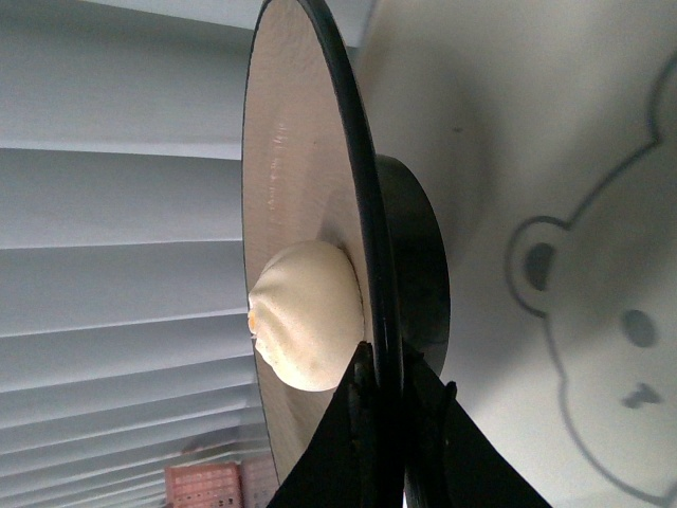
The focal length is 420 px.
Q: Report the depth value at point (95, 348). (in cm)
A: Around 56.9 cm
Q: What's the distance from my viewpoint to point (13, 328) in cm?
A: Around 45.8 cm
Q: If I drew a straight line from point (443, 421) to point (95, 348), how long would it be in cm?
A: Around 61.5 cm
